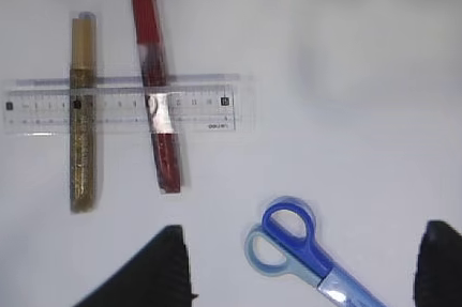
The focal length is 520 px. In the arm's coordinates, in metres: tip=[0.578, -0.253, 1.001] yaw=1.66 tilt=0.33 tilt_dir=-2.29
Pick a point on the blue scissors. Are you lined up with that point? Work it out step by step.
Blue scissors: at (308, 260)
Going straight down, the gripper lands at: (371, 107)
Error right in the picture ≈ -0.037 m
Error up in the picture ≈ -0.096 m
Picture right, in the arm's axes = (cos(yaw), sin(yaw)) = (cos(1.66), sin(1.66)) = (-0.089, 0.996)
Picture up, in the arm's axes = (-sin(yaw), cos(yaw)) = (-0.996, -0.089)
Move = error right · picture right + error up · picture up = -0.037 · (-0.089, 0.996) + (-0.096) · (-0.996, -0.089) = (0.099, -0.028) m
New position = tip + move = (0.578, -0.253) + (0.099, -0.028) = (0.677, -0.281) m
Distance to move = √(0.099² + (-0.028)²) = 0.103 m
Lined up (within 0.02 m)? 0.103 ≥ 0.02, so no
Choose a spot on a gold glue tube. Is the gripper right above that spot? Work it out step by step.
Gold glue tube: at (82, 77)
Going straight down, the gripper lands at: (371, 107)
Error right in the picture ≈ -0.188 m
Error up in the picture ≈ 0.017 m
Picture right, in the arm's axes = (cos(yaw), sin(yaw)) = (cos(1.66), sin(1.66)) = (-0.089, 0.996)
Picture up, in the arm's axes = (-sin(yaw), cos(yaw)) = (-0.996, -0.089)
Move = error right · picture right + error up · picture up = -0.188 · (-0.089, 0.996) + 0.017 · (-0.996, -0.089) = (0.000, -0.189) m
New position = tip + move = (0.578, -0.253) + (0.000, -0.189) = (0.578, -0.442) m
Distance to move = √(0.000² + (-0.189)²) = 0.189 m
Lined up (within 0.02 m)? 0.189 ≥ 0.02, so no
